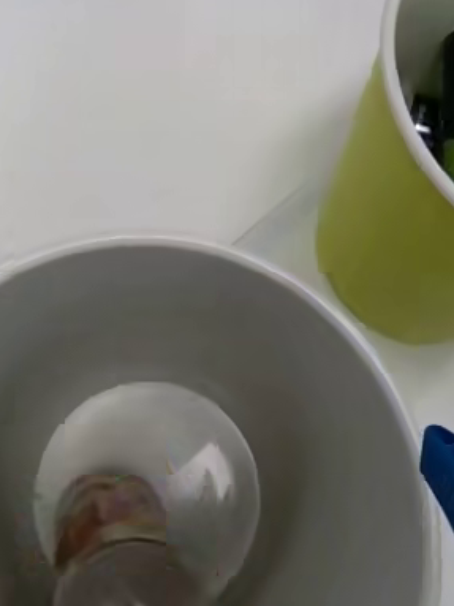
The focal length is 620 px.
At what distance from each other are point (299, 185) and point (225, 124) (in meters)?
0.079

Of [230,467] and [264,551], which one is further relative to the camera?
[230,467]

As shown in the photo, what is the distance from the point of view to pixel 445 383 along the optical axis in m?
0.467

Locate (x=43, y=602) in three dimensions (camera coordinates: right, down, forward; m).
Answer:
(-0.096, 0.156, 0.325)

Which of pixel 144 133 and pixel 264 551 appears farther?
pixel 144 133

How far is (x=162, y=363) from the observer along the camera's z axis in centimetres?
36.7

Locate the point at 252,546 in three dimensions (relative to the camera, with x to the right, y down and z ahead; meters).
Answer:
(0.015, 0.147, 0.382)

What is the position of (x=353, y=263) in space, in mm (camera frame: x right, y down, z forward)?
(82, -26, 407)

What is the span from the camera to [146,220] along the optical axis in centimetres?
47.2

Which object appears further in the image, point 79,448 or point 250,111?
point 250,111

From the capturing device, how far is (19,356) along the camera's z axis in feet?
0.951

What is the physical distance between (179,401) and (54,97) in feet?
0.887

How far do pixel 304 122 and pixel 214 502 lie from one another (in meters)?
0.303

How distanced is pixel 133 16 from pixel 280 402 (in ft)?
1.205

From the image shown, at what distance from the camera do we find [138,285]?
0.271 meters

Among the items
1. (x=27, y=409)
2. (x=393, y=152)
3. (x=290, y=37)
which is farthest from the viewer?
(x=290, y=37)

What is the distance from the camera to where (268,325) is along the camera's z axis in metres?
0.276

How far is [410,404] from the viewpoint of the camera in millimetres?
461

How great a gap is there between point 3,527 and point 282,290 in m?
0.209

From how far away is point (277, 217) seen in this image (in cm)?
48.4

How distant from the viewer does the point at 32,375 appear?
31.5 cm

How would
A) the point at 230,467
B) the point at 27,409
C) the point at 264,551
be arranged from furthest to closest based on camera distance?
the point at 230,467, the point at 264,551, the point at 27,409

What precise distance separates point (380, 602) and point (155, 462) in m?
0.182
